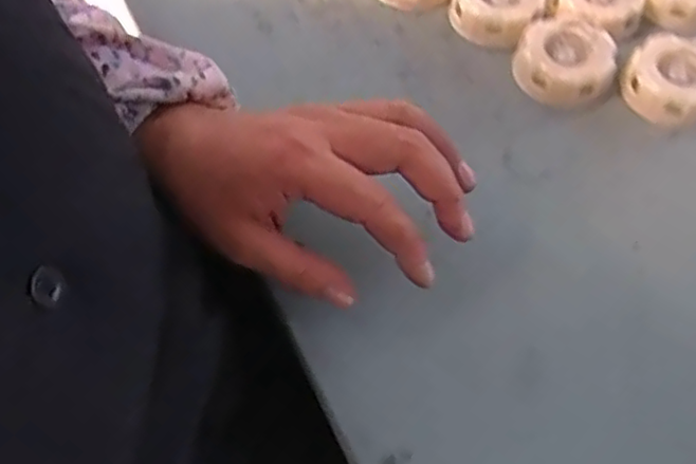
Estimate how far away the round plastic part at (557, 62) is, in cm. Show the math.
Opposite edges: (511, 62), (616, 62)
Physical span: about 6.7 cm
Span in pixels = 616 - 511 = 105 px
Focal length: about 670 px
Distance from the camera = focal length * physical span / span in pixels = 670 * 6.7 / 105 = 42.8 cm
